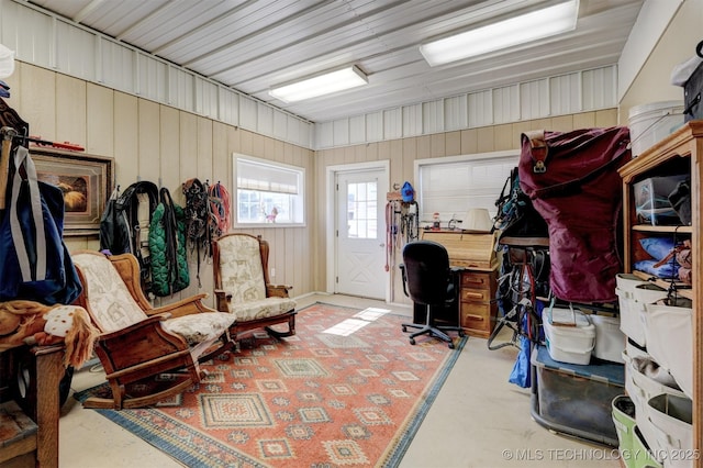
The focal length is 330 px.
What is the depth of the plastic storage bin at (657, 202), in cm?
142.6
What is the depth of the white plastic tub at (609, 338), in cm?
196.0
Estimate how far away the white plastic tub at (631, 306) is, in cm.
148.5
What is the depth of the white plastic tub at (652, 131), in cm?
160.1
